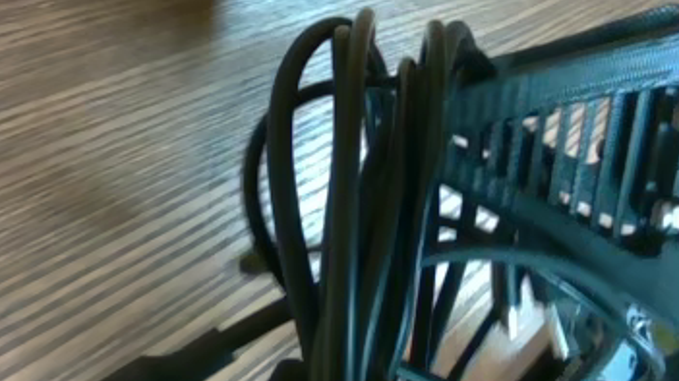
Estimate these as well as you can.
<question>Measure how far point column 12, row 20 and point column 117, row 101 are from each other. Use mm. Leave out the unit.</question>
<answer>35</answer>
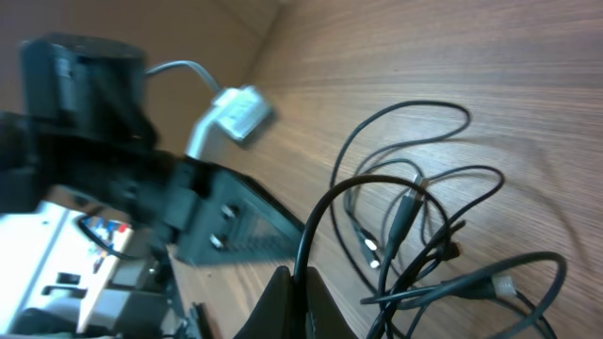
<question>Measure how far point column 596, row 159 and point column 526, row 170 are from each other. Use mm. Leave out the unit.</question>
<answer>43</answer>
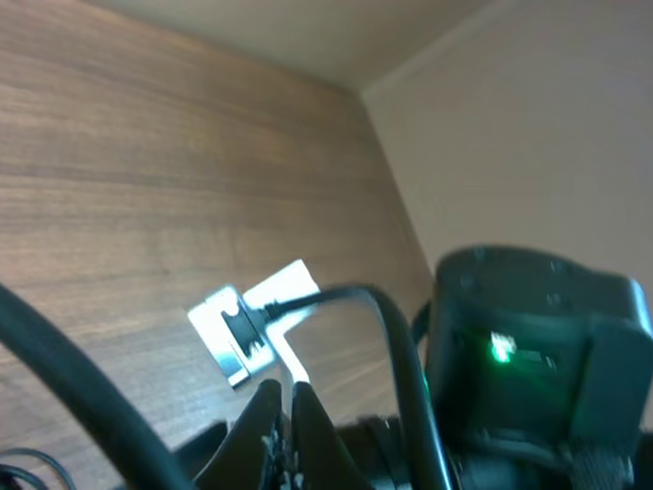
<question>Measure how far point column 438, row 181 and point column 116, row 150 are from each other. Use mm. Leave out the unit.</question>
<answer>615</answer>
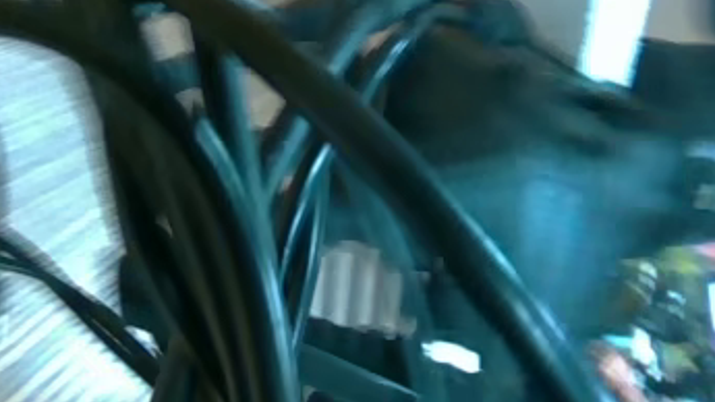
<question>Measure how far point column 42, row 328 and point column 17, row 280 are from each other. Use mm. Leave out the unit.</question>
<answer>27</answer>
